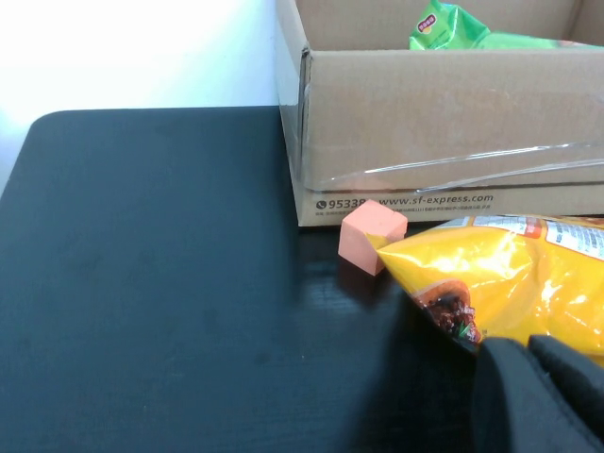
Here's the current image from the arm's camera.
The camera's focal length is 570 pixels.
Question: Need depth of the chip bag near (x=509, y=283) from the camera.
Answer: Maybe 0.293 m.

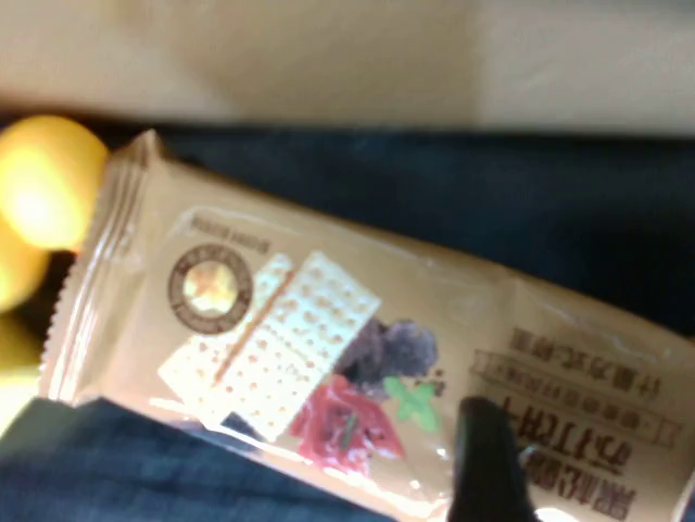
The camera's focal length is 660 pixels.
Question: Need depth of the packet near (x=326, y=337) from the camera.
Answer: Maybe 0.120 m.

